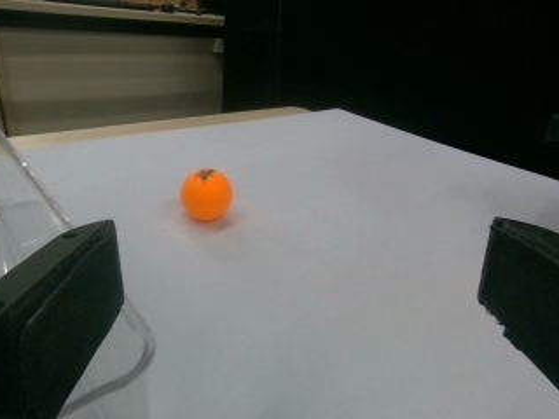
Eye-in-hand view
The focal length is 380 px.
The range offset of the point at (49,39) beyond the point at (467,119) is 339 mm.
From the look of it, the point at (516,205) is 422 mm from the camera.
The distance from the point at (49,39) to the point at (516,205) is 1489 mm.
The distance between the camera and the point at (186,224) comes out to 290 mm.
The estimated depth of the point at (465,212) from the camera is 387 mm.
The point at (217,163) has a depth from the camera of 404 mm.
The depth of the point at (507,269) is 82 mm.
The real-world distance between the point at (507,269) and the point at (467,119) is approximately 980 mm.
